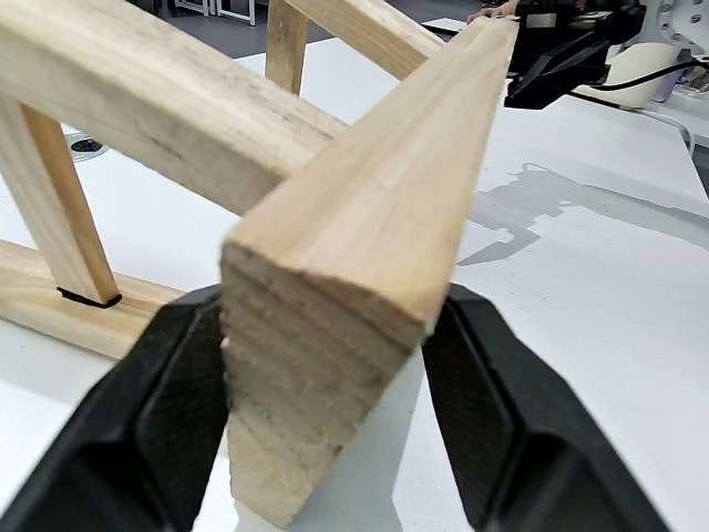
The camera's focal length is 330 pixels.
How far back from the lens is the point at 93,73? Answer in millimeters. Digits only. 62
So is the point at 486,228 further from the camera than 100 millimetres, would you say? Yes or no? Yes.
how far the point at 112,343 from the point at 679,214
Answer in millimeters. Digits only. 517
